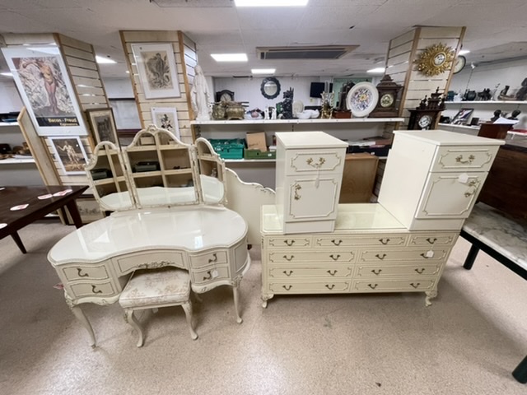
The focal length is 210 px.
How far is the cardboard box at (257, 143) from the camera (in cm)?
292.0
